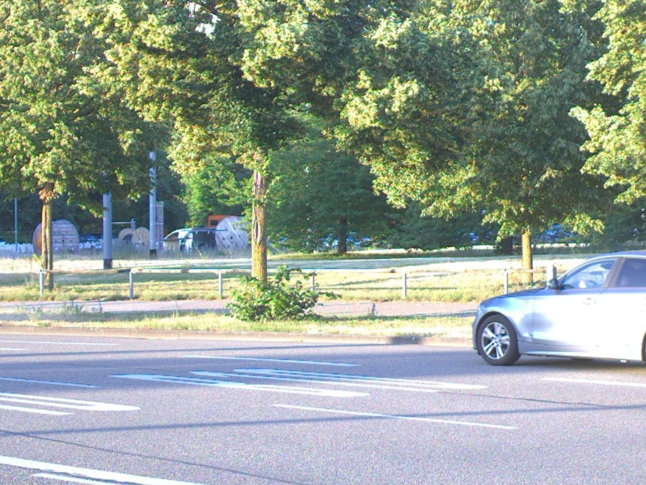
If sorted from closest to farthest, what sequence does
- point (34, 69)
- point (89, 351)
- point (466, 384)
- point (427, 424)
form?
1. point (427, 424)
2. point (466, 384)
3. point (89, 351)
4. point (34, 69)

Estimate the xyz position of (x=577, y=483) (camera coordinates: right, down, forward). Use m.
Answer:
(1.59, 1.49, 12.01)

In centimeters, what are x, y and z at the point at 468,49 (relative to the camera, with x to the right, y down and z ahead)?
(251, -329, 3321)

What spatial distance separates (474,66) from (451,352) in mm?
8348

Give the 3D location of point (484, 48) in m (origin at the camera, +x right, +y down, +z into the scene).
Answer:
(2.79, -3.33, 33.27)

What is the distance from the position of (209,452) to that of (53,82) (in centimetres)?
3089

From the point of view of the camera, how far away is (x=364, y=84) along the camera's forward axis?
111 feet

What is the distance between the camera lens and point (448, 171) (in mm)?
34329

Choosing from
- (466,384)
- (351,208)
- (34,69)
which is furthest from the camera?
(351,208)

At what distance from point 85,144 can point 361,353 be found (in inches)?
801

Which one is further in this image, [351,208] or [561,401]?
[351,208]

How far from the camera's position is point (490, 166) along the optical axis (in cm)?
3937

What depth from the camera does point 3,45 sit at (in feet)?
153

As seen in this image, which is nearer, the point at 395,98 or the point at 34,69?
the point at 395,98

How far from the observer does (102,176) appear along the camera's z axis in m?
46.0

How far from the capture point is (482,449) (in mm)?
13970

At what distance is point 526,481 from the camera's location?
12.2 meters

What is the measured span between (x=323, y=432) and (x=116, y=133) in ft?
104

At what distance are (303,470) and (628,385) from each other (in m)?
8.34

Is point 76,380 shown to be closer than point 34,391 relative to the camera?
No

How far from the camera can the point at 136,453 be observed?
13.7 m

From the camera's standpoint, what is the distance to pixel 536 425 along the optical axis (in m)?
15.7

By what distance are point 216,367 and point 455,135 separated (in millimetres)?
11619
